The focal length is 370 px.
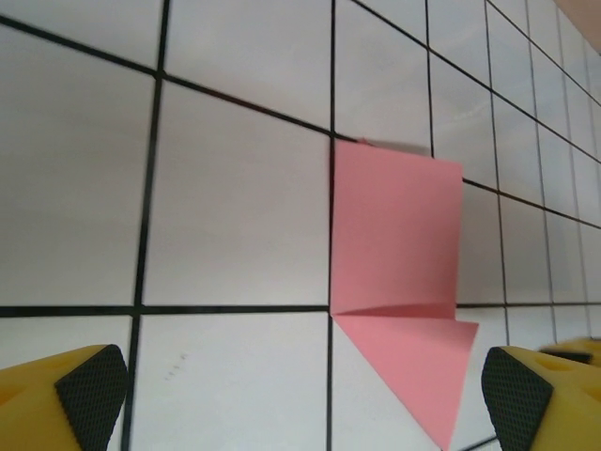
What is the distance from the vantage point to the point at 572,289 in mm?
413

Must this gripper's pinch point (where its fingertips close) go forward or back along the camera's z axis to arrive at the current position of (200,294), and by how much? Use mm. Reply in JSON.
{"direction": "forward", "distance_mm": 66}

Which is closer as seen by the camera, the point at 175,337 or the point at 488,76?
the point at 175,337

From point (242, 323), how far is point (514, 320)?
267 mm

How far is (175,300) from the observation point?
15.4 centimetres

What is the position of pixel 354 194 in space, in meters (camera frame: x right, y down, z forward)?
(0.033, -0.020, 0.224)

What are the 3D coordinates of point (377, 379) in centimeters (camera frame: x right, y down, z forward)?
(4.7, 8.9, 21.8)

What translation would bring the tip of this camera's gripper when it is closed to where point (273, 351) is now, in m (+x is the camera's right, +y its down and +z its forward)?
(-0.013, 0.025, 0.084)

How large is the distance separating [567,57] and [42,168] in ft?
2.052

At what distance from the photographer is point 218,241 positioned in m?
0.168

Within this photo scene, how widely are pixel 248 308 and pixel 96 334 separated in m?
0.063

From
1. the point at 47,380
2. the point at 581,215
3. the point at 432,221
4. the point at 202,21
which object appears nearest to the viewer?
the point at 47,380

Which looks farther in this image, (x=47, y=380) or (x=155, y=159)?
(x=155, y=159)

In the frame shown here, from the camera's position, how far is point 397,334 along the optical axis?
230 millimetres

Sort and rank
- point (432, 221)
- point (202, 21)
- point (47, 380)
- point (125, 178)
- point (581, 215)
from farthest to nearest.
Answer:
point (581, 215), point (432, 221), point (202, 21), point (125, 178), point (47, 380)

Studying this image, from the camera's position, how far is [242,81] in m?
0.186

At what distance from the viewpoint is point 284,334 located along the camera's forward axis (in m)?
0.183

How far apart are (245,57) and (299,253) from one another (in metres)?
0.104

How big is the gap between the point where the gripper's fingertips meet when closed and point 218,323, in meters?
0.079

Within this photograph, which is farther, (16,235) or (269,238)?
(269,238)

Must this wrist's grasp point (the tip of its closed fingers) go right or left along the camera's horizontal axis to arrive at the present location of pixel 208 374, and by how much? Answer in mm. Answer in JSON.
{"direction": "left", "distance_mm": 40}

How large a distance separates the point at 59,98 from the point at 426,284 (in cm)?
23.0

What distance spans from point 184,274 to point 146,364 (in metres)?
0.037

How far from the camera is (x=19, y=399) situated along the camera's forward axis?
2.64 inches

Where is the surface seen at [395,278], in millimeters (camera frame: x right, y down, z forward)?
(62, 32, 237)

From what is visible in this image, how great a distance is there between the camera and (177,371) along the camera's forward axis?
0.495 ft

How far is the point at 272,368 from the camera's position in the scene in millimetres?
177
